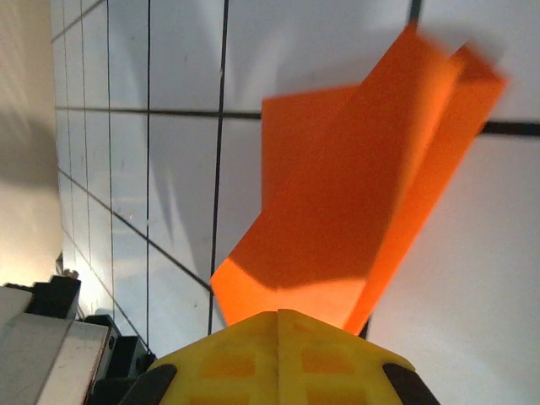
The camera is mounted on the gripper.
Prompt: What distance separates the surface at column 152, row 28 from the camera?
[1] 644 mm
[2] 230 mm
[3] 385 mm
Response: 2

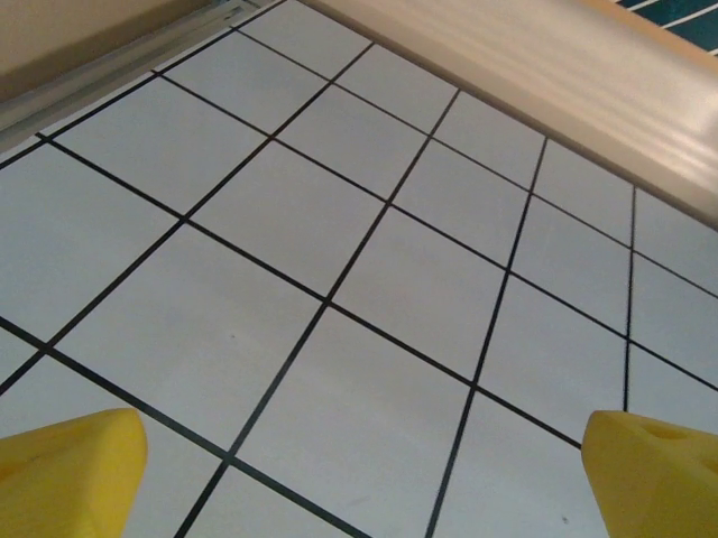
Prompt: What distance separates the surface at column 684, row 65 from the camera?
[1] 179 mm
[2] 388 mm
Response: 2

